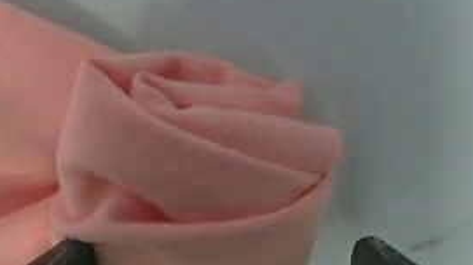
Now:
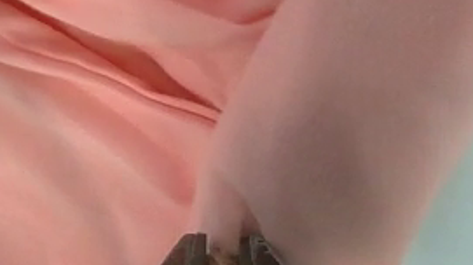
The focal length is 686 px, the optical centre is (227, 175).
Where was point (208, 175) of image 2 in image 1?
out of view
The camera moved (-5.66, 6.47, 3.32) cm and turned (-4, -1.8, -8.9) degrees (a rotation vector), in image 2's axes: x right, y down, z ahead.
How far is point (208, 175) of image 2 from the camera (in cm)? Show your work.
Same point in image 1: out of view, so can't triangulate
Estimated depth ≈ 15.7 cm
